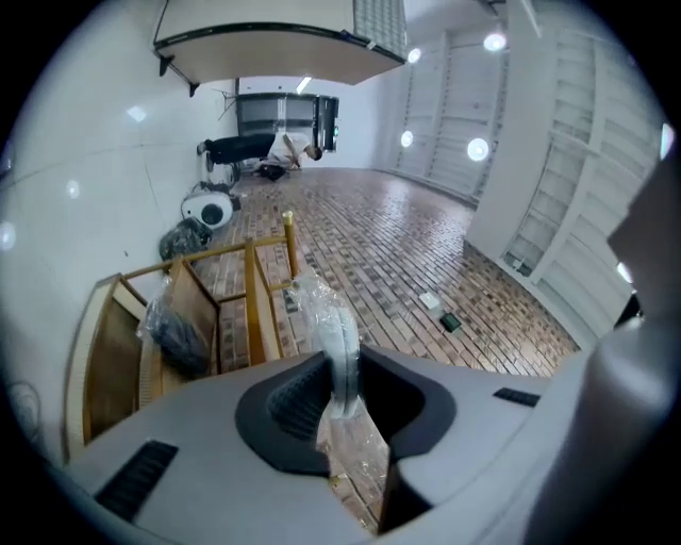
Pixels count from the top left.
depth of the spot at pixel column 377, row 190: 268.9 cm
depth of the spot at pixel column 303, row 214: 154.8 cm
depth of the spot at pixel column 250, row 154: 156.4 cm
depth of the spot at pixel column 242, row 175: 276.1 cm
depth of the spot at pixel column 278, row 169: 264.1 cm
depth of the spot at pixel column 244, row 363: 49.1 cm
